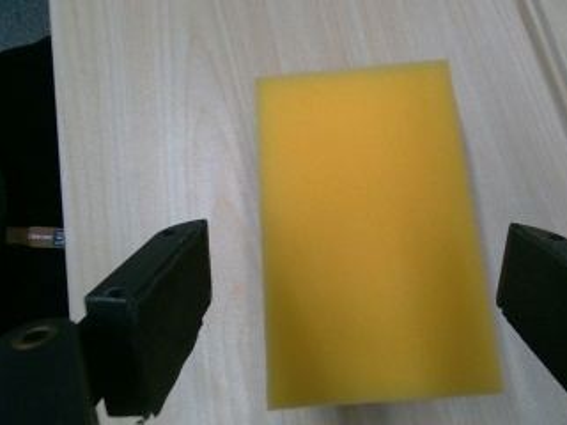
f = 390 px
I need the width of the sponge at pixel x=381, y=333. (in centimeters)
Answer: Around 6.7cm across.
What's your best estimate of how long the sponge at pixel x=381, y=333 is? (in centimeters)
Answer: Roughly 10.7cm at its longest.
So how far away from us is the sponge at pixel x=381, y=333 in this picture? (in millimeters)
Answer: Roughly 114mm.
